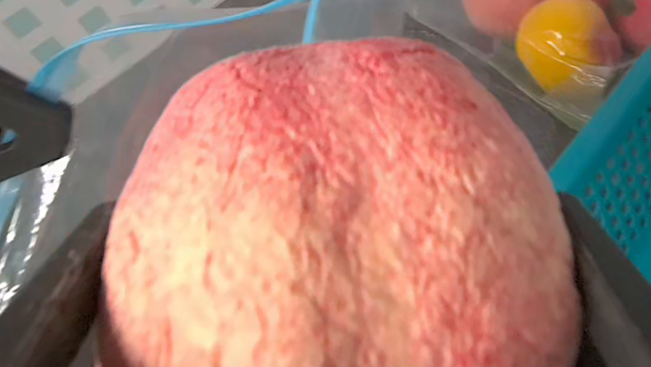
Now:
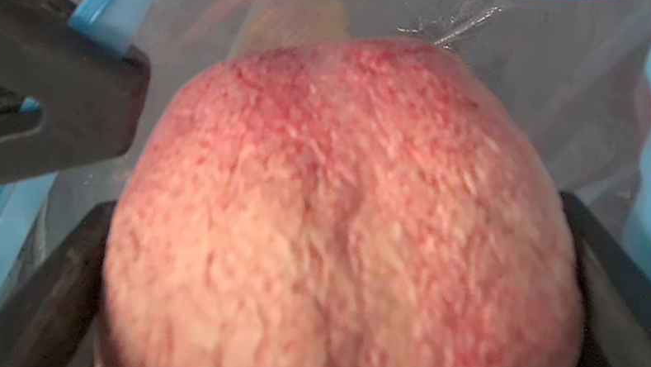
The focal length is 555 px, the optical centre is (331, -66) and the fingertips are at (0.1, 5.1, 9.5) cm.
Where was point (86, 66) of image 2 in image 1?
[39, 108]
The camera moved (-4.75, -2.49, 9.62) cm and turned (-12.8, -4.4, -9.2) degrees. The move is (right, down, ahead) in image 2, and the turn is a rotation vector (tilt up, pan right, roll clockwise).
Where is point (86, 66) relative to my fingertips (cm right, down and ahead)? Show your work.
Match in image 1: (39, 108)
Lens distortion: small, but non-square pixels can throw off triangulation
Estimated depth: about 9.5 cm
Right of the camera: about -4.2 cm
Down from the camera: about 2.1 cm
Offset = (right, down, depth) - fingertips = (-4.2, 2.1, 9.5) - (0.1, 5.1, 9.5) = (-4.3, -3.0, 0.0) cm
Between the fingers? no
